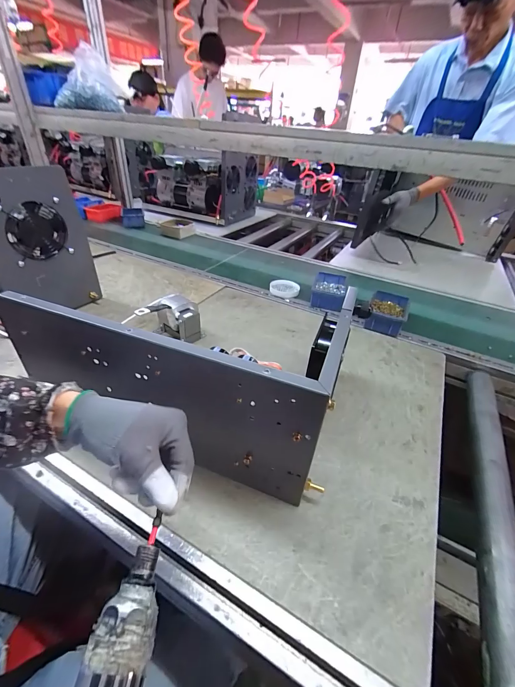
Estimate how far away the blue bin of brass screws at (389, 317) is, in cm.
78.7
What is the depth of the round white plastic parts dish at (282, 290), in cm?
90.8
